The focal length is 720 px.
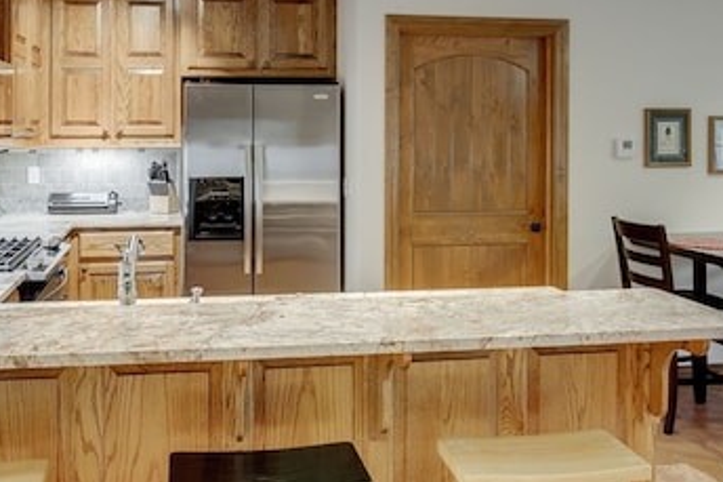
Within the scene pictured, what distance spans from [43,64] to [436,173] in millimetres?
2437

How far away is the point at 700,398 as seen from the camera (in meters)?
4.31

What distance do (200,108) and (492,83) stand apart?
5.58 ft

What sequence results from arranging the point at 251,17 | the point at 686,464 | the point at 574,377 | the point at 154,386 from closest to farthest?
the point at 154,386 → the point at 574,377 → the point at 686,464 → the point at 251,17

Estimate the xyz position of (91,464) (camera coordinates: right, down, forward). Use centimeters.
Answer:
(-64, 53, 169)

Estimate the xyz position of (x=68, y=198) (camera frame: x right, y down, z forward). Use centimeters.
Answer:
(-188, -26, 437)

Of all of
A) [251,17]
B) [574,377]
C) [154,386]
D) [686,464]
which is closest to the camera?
[154,386]

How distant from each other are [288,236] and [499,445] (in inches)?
96.9

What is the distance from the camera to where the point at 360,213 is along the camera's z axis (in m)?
3.99

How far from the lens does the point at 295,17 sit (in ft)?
14.1

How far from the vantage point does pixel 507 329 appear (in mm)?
1719

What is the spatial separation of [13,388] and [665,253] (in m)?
3.05

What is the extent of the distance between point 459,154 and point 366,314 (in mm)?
2595

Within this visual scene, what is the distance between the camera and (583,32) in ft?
14.0

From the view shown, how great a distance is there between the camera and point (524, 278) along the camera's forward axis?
175 inches

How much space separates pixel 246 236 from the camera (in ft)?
13.3

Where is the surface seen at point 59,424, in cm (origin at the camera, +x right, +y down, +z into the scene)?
(-71, 43, 165)

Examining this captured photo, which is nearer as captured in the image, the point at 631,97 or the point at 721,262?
the point at 721,262

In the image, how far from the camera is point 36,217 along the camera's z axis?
4250 millimetres

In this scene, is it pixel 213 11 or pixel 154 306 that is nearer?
pixel 154 306

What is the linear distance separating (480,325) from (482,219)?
2.63 meters

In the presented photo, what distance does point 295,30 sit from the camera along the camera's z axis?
169 inches
